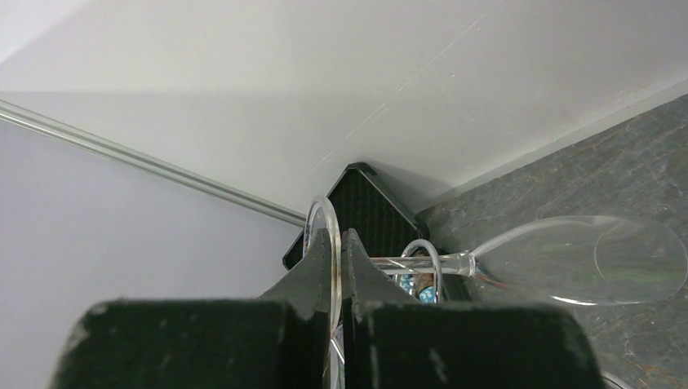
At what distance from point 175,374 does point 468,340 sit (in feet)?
0.086

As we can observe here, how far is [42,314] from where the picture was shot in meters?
0.650

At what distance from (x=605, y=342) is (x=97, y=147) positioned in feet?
3.138

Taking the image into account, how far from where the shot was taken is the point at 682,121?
15.79 inches

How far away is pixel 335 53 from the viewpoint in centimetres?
48.9

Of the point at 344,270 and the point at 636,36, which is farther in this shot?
the point at 636,36

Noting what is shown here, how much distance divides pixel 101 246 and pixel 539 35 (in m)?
0.860

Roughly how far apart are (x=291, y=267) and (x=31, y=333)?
49.6 centimetres

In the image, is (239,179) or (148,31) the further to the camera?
(239,179)

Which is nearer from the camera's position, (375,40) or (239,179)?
(375,40)

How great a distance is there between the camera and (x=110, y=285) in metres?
0.719

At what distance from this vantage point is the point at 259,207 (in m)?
0.925

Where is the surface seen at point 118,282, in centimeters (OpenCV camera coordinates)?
(-47.1, 18.4, 72.8)

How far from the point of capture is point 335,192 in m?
0.728

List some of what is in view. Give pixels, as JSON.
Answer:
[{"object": "bowl", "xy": [584, 260]}]

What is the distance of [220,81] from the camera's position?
0.569 meters

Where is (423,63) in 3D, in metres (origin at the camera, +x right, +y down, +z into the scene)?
(0.107, -0.178, 0.480)

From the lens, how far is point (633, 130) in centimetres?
44.4
